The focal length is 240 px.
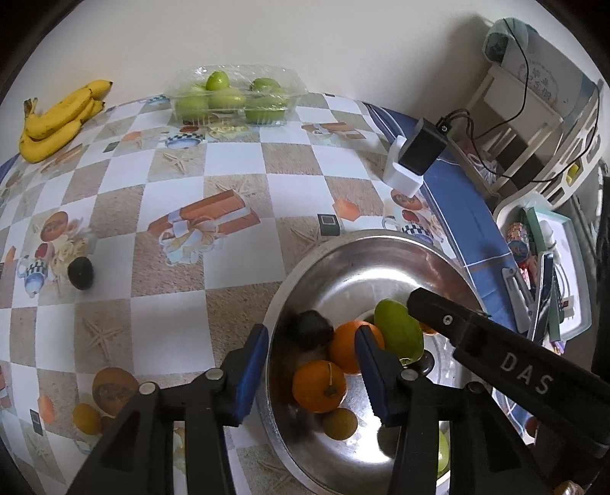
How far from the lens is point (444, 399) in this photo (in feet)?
0.21

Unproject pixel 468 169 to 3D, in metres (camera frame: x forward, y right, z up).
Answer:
(0.415, 0.370, 0.228)

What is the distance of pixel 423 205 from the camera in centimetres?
28.8

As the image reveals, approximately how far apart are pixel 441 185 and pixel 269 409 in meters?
0.39

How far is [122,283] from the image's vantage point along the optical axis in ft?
0.49

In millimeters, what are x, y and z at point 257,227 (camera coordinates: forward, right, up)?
(202, -46, 36)

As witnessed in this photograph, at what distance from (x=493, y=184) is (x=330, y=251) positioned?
50.5 cm

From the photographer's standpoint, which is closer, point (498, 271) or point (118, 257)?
point (118, 257)

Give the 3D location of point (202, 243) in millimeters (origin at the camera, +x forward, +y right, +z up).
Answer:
(183, -90, 21)

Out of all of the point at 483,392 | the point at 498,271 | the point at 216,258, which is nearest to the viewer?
the point at 483,392

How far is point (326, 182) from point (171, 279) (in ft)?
0.61

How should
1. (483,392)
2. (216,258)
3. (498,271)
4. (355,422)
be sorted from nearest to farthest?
(483,392) < (355,422) < (216,258) < (498,271)

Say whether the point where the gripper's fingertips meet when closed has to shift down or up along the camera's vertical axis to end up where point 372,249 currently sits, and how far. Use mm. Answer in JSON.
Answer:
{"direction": "up", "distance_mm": 51}

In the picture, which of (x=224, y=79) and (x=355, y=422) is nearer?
(x=355, y=422)

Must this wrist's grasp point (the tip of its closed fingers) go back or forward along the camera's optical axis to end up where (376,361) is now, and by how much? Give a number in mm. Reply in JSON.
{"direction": "back", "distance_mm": 44}

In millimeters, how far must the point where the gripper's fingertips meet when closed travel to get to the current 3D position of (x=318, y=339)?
27

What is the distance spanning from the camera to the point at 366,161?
293mm

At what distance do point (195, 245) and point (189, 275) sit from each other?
2.7 centimetres

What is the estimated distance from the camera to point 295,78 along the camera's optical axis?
277 mm

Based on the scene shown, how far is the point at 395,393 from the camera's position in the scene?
69mm

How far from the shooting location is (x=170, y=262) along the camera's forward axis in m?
0.17

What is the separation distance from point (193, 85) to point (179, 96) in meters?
0.06

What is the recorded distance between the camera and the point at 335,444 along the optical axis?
139mm

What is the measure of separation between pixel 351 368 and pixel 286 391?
4.6 centimetres

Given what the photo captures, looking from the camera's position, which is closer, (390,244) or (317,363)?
(317,363)

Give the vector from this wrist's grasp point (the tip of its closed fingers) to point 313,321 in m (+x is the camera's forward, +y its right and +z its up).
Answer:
(0.025, 0.003, -0.002)

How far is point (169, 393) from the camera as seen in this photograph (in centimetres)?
6.5
